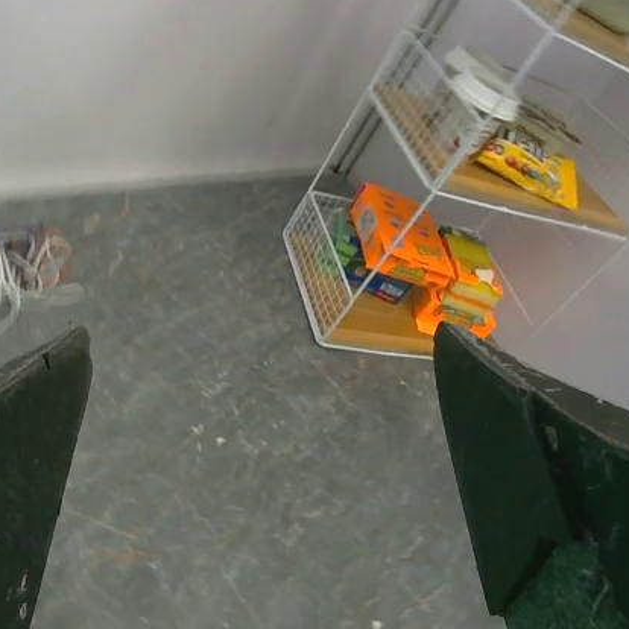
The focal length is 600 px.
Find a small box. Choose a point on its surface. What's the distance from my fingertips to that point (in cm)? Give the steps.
Where the fingertips would meet: at (259, 343), depth ≈ 14.9 cm
Small box: at (379, 210), depth ≈ 74.8 cm
Ahead = object depth - fingertip depth = 74.8 - 14.9 = 59.9 cm
Right of the fingertips ≈ 14.0 cm
Down from the fingertips ≈ -8.9 cm
Distance = sqrt(ahead^2 + right^2 + down^2) = sqrt(59.9^2 + 14.0^2 + (-8.9)^2) = 62.2 cm
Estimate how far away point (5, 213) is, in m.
0.65
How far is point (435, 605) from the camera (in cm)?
53.1
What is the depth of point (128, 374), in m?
0.57
